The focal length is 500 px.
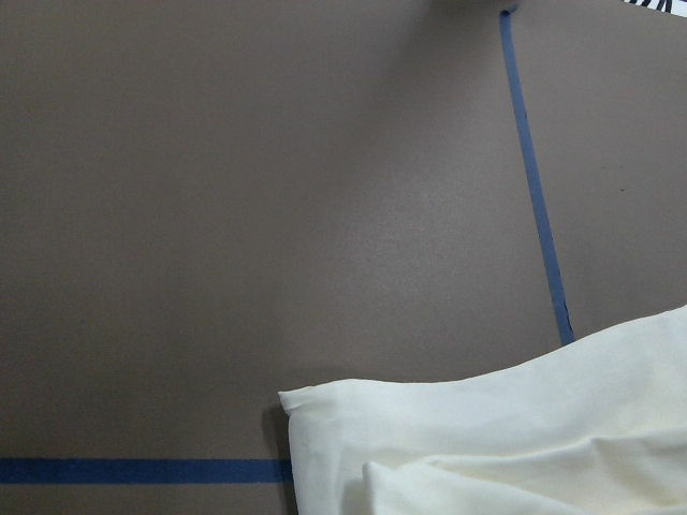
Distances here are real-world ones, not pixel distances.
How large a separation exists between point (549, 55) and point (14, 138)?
38.3cm

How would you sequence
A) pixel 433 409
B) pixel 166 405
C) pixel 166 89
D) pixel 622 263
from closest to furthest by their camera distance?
pixel 166 405 → pixel 433 409 → pixel 166 89 → pixel 622 263

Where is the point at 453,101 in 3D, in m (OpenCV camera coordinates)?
(0.078, -0.113, 0.356)

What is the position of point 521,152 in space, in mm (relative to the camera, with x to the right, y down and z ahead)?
(125, -76, 351)

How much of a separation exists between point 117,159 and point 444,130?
0.21 meters

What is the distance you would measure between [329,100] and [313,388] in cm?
18.9

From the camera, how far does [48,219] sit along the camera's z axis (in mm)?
252

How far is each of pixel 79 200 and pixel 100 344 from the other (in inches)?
3.12

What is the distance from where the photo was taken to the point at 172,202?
0.27 metres

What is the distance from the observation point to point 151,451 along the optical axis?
0.22 m

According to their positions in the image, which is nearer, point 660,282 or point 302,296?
point 302,296

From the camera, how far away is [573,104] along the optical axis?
15.22 inches

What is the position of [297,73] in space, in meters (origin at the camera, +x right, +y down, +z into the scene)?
(-0.031, -0.124, 0.331)

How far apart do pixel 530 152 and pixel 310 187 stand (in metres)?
0.17

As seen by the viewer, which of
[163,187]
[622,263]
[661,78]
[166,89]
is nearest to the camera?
[163,187]

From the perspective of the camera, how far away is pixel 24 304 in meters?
0.23

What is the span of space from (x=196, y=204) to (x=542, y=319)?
0.696 feet

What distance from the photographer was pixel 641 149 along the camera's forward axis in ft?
1.26

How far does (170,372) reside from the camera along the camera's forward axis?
9.31 inches

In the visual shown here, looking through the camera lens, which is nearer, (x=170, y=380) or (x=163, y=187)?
(x=170, y=380)

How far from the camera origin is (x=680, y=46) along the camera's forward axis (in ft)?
1.50

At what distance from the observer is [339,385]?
0.795ft

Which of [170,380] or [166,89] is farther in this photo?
[166,89]
